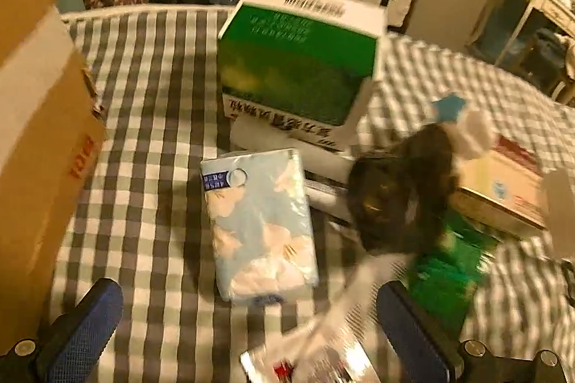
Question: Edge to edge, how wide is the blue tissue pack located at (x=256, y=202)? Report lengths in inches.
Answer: 1.9 in.

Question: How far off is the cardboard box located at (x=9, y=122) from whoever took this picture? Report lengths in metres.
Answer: 0.095 m.

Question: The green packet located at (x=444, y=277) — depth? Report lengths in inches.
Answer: 5.9 in.

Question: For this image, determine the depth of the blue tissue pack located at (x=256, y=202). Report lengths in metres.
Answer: 0.149 m.

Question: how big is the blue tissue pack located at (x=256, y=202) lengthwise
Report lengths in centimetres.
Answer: 7.7 cm.

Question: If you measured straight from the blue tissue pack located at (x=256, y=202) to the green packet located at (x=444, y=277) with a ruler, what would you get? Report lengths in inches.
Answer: 4.6 in.

